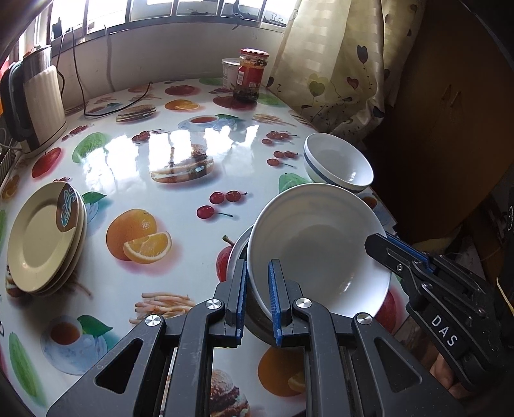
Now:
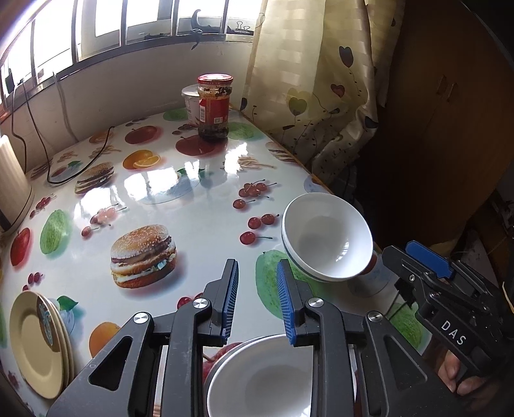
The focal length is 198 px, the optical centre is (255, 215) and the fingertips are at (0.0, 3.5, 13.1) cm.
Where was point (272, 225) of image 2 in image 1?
[293, 159]
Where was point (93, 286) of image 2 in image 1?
[126, 186]
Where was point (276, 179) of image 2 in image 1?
[296, 133]
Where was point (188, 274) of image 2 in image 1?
[222, 177]
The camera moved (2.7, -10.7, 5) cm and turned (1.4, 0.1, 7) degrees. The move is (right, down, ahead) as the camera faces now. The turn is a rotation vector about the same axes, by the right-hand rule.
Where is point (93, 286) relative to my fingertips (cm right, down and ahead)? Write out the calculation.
Match in image 1: (126, 186)
Lens distortion: too large to triangulate
Depth ~ 17.4 cm
Right of the camera ~ -20.3 cm
Down from the camera ~ 8.9 cm
From the fingertips = (right, down, depth) - fingertips = (-20.3, 8.9, 17.4) - (0.0, 3.5, 13.1) = (-20.3, 5.4, 4.3) cm
Between the fingers? no
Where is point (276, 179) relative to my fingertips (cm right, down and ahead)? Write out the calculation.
Match in image 1: (296, 133)
Lens distortion: too large to triangulate
Depth ~ 32.9 cm
Right of the camera = (x - centre x) * depth / focal length = (276 - 255) * 32.9 / 198 = 3.5 cm
Down from the camera = (y - centre y) * depth / focal length = (179 - 215) * 32.9 / 198 = -6.0 cm
From the fingertips = (right, down, depth) - fingertips = (3.5, -6.0, 32.9) - (0.0, 3.5, 13.1) = (3.5, -9.5, 19.8) cm
Between the fingers? no
